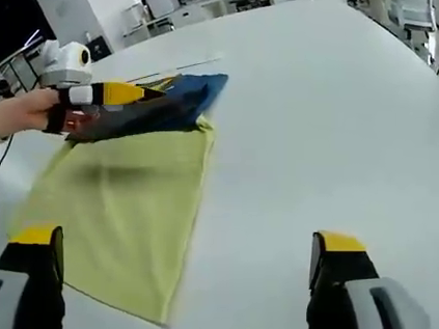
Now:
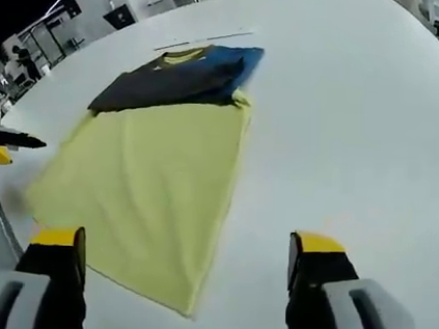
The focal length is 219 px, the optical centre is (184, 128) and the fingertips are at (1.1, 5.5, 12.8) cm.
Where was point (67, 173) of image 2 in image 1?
[46, 201]
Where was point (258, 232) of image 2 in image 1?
[225, 249]
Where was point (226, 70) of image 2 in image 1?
[192, 97]
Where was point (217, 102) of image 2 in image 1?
[183, 128]
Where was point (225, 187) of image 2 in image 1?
[191, 206]
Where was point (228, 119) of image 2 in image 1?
[193, 144]
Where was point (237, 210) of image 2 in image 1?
[202, 227]
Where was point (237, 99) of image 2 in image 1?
[200, 124]
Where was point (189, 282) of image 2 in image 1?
[161, 293]
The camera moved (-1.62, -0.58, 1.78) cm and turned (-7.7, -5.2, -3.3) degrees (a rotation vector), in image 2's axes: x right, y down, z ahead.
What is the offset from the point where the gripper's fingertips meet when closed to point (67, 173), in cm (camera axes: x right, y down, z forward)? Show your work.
In image 1: (46, 201)
Lens distortion: too large to triangulate
Depth by eye ~ 31.0 cm
Right of the camera ~ -18.5 cm
Down from the camera ~ 7.2 cm
Offset = (right, down, depth) - fingertips = (-18.5, 7.2, 31.0) - (1.1, 5.5, 12.8) = (-19.6, 1.7, 18.2) cm
Is that point where the fingertips would close? no
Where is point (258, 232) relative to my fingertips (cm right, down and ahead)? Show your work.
In image 1: (225, 249)
Lens distortion: too large to triangulate
Depth by eye ~ 14.8 cm
Right of the camera ~ 5.7 cm
Down from the camera ~ 8.0 cm
Offset = (right, down, depth) - fingertips = (5.7, 8.0, 14.8) - (1.1, 5.5, 12.8) = (4.6, 2.5, 2.0) cm
Is that point where the fingertips would close? no
